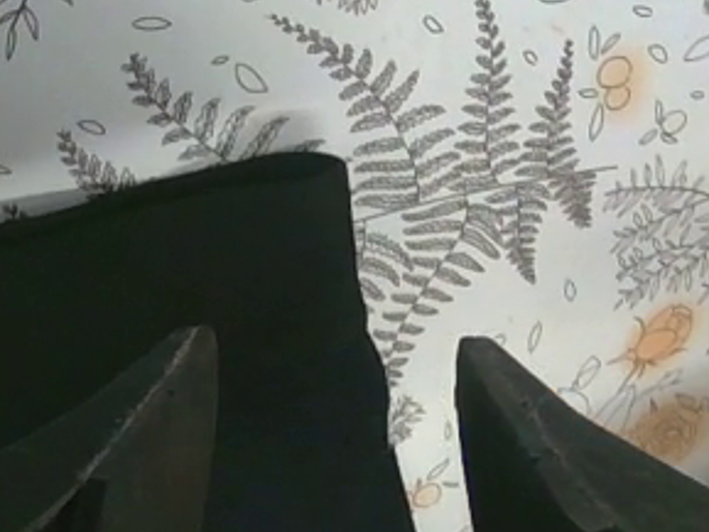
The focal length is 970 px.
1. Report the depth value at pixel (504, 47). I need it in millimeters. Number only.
206
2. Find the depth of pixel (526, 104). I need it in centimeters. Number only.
21.5
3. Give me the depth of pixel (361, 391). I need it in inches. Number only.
9.2
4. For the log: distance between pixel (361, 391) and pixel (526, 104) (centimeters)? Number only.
7.8
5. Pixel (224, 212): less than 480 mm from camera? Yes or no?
Yes.
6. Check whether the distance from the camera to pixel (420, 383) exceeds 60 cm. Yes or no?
No.
